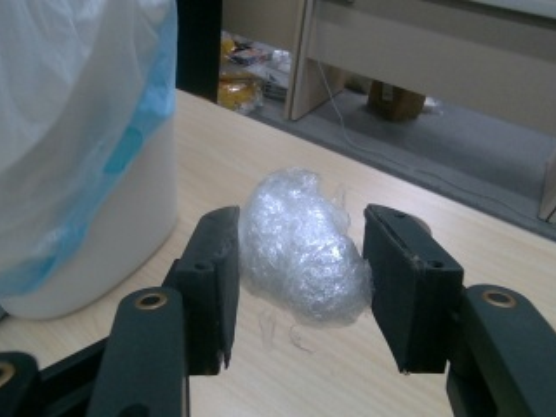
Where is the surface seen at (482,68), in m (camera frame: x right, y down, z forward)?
(0.697, -0.478, 1.302)

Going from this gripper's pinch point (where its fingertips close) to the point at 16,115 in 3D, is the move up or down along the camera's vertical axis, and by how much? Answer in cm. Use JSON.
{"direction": "up", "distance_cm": 4.8}

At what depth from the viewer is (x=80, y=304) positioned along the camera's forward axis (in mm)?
287

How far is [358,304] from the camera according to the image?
0.09m

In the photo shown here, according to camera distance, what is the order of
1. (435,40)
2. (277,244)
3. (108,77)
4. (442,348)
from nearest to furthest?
(442,348) < (277,244) < (108,77) < (435,40)

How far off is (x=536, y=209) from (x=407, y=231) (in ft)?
5.63

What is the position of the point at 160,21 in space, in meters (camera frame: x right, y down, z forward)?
(-0.067, -0.107, 0.213)

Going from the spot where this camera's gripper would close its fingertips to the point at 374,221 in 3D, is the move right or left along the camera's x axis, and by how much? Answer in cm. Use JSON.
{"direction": "right", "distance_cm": 1.8}

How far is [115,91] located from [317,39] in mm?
1528

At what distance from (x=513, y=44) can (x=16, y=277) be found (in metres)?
1.46

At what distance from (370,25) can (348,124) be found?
1.666 feet

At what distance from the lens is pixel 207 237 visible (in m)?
0.09

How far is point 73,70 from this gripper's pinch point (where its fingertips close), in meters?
0.13

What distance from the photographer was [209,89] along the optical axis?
5.224ft

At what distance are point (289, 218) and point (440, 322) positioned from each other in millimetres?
47

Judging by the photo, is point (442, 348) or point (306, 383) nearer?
point (442, 348)

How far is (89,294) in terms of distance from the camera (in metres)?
0.29

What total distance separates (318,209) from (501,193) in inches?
66.42

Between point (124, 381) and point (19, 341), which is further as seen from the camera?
point (19, 341)

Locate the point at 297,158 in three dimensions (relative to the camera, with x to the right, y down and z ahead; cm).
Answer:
(2.5, -6.3, 48.4)

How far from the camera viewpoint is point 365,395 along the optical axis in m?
0.27

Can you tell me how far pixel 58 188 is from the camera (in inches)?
8.34

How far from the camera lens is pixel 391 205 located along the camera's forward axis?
432 millimetres

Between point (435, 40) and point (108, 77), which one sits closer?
point (108, 77)

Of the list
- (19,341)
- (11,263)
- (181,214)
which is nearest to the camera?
(11,263)

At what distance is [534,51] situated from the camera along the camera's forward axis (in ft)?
3.93

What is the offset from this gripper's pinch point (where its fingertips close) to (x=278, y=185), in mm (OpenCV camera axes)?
(-5, -14, 8)
